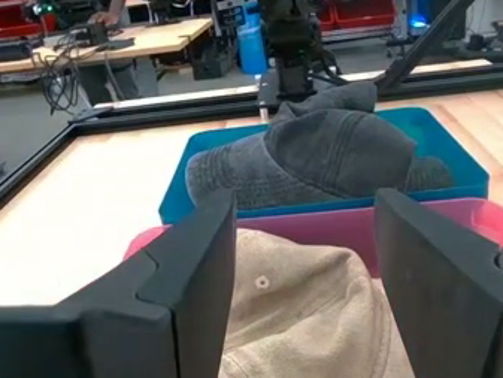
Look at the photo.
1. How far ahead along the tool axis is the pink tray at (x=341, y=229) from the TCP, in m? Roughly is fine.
Around 0.21 metres forward.
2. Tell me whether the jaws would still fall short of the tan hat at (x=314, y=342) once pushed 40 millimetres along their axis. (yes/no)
yes
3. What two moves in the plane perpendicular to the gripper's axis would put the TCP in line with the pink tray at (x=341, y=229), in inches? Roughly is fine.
Go 2 inches to the right and 5 inches down.
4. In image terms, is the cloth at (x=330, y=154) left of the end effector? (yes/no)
no
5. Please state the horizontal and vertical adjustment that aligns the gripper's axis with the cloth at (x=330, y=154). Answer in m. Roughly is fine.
The sideways and vertical offset from the gripper's axis to the cloth at (x=330, y=154) is 0.04 metres to the right and 0.09 metres down.
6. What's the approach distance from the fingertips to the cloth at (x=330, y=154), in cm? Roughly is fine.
26 centimetres more.
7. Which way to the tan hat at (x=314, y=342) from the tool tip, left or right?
Easy: right.
